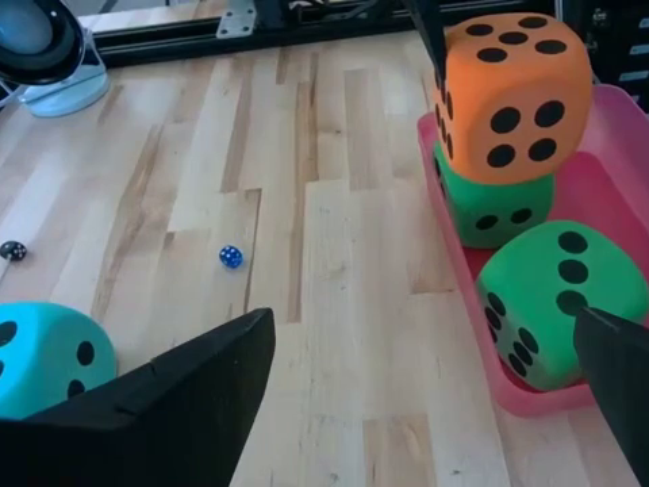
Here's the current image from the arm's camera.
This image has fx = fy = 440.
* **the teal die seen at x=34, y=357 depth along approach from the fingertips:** 5 inches
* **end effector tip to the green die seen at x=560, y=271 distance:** 7 inches
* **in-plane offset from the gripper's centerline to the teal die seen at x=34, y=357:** 8 inches to the left; 4 inches down
